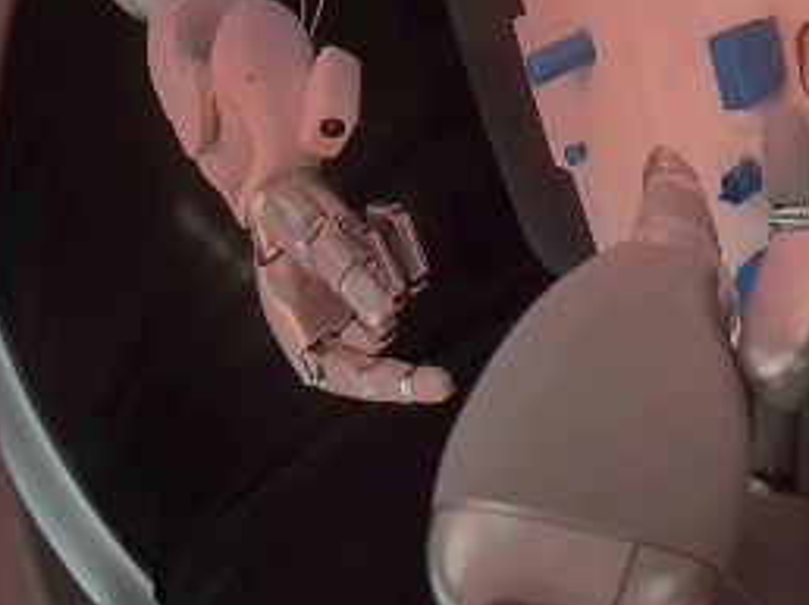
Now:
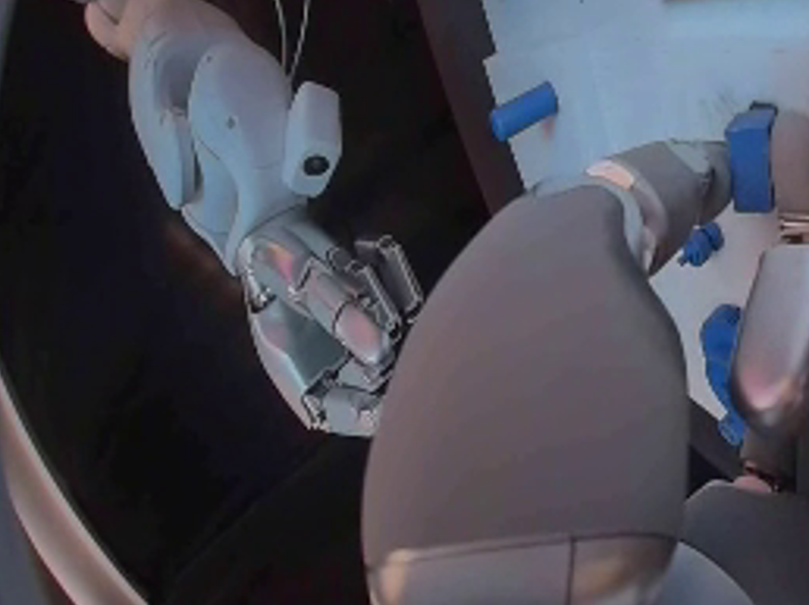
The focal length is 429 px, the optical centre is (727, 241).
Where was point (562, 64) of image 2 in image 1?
[599, 11]
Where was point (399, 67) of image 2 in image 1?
[416, 50]
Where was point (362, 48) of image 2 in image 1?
[378, 30]
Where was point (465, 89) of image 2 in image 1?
[488, 59]
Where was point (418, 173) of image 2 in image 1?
[433, 156]
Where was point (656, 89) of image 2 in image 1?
[701, 24]
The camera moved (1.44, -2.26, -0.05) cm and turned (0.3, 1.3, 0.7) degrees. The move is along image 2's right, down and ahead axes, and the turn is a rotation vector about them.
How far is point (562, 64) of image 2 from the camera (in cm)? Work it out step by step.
Match in image 1: (599, 11)
Lens distortion: too large to triangulate
Estimated depth ≈ 21.4 cm
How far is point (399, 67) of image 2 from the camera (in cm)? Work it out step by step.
Match in image 1: (416, 50)
Lens distortion: too large to triangulate
Estimated depth ≈ 85.8 cm
